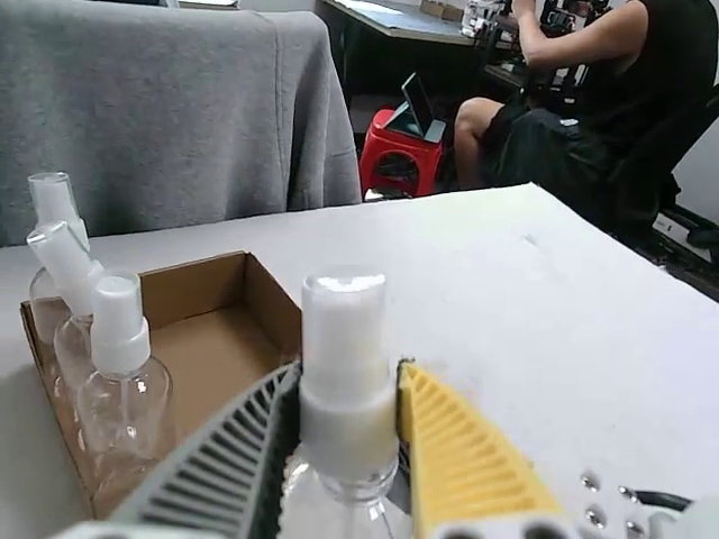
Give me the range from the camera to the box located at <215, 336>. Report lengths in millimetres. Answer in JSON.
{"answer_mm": 420}
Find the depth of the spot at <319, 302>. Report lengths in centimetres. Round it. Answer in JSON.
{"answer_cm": 11}
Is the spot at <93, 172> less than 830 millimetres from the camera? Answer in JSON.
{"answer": true}
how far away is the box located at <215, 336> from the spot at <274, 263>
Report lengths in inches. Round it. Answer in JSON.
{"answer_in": 5}
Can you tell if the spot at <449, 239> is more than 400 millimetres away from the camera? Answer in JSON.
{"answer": true}
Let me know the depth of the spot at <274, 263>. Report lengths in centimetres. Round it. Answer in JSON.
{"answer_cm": 51}
